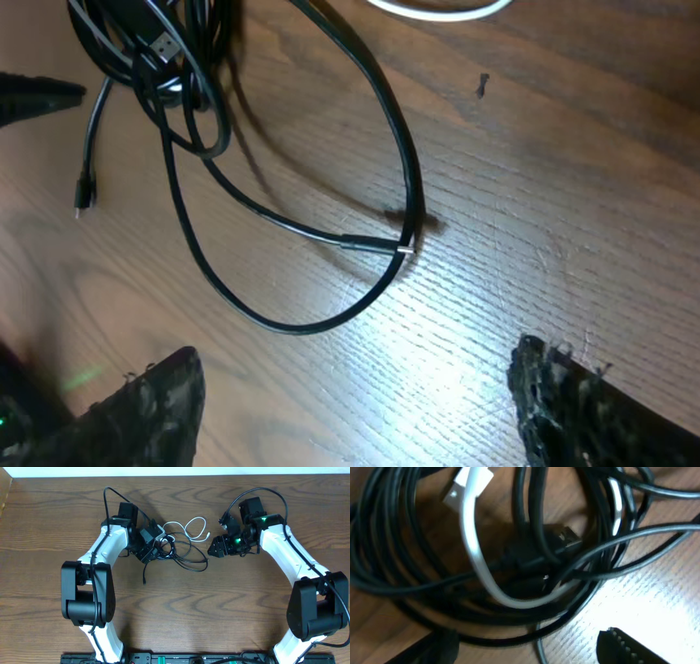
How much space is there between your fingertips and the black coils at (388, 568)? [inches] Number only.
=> 3.0
